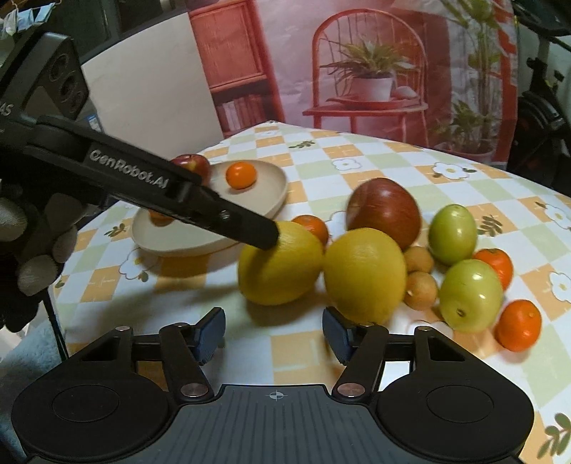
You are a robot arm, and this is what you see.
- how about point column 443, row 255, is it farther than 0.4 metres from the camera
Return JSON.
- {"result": false}
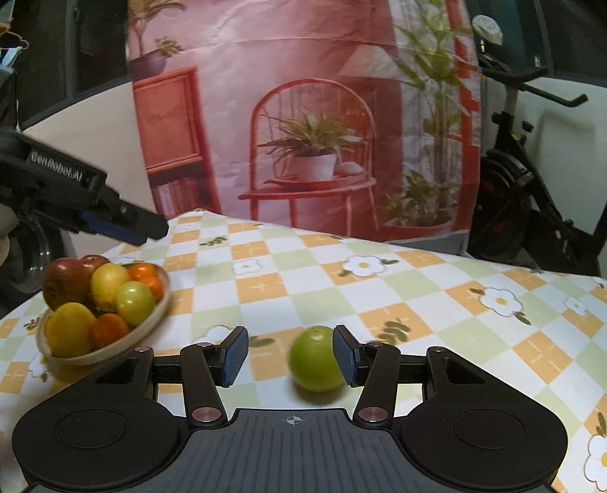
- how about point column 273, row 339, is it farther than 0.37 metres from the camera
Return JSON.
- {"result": false}
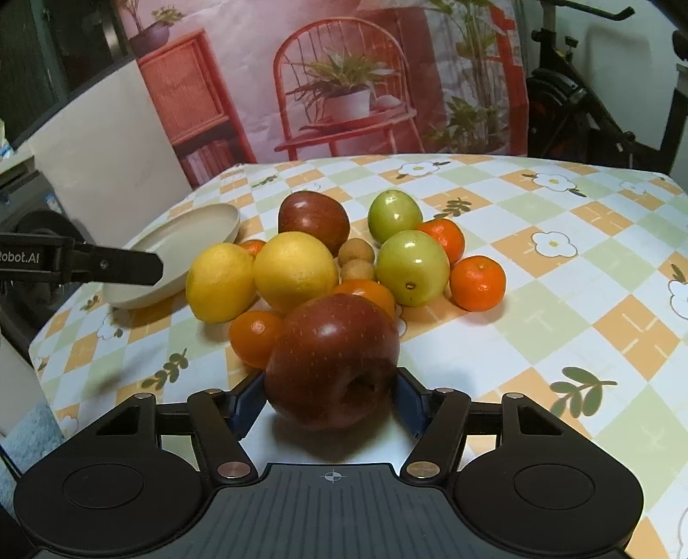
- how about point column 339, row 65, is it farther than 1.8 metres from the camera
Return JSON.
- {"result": false}
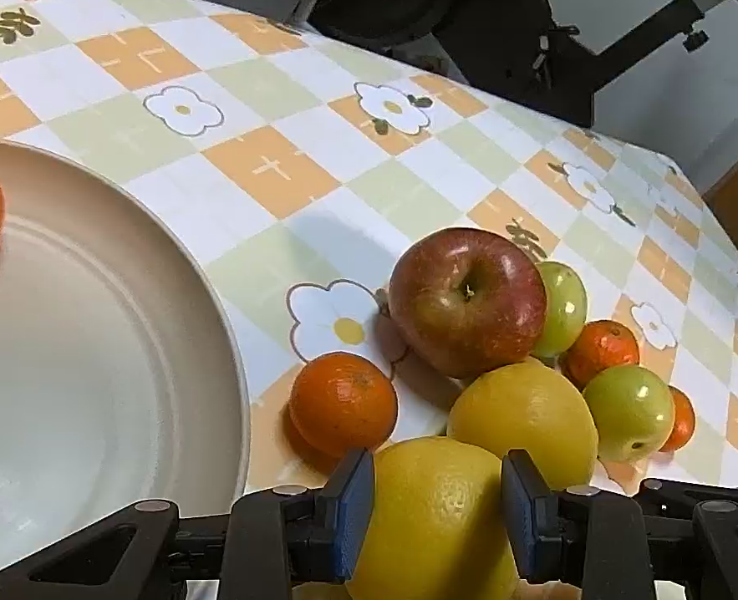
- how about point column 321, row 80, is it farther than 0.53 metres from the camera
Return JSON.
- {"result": false}
